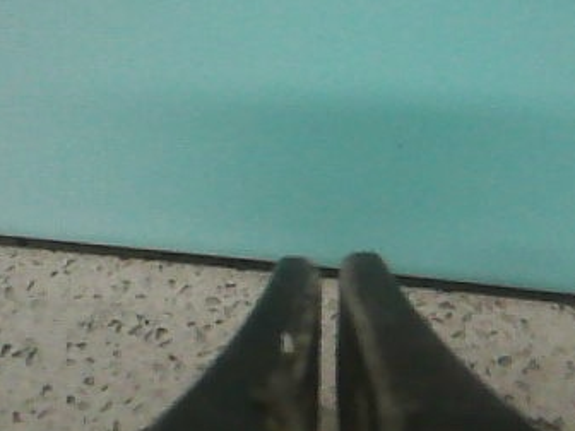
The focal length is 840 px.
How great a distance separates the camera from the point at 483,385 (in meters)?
0.079

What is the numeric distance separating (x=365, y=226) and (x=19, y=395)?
69mm

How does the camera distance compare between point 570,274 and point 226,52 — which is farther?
point 570,274

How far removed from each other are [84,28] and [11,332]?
0.063m

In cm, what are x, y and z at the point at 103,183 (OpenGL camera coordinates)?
(-3.5, 0.6, -16.4)

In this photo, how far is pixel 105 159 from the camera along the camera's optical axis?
0.159 metres

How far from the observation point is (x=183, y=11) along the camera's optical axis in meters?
0.134

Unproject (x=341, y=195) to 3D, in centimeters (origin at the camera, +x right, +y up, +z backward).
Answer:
(1.0, 0.4, -16.0)

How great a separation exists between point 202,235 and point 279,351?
0.087m

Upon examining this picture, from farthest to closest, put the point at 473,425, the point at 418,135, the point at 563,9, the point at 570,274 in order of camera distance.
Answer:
1. the point at 570,274
2. the point at 418,135
3. the point at 563,9
4. the point at 473,425

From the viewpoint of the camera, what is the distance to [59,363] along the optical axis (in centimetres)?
16.3

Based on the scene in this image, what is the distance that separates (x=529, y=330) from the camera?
17.4cm

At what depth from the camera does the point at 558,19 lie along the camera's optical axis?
128 millimetres

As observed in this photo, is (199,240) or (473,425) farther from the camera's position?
(199,240)

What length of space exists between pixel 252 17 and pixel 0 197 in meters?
0.068

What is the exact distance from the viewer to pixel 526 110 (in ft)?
0.462

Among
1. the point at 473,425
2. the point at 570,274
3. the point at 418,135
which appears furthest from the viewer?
the point at 570,274

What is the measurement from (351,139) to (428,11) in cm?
2.9

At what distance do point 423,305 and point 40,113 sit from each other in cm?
8.4

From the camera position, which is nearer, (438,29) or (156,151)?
(438,29)

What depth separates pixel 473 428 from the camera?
72 millimetres

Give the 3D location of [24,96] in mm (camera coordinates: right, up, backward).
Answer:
(-46, 21, -150)

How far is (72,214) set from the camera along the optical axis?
17.1 centimetres
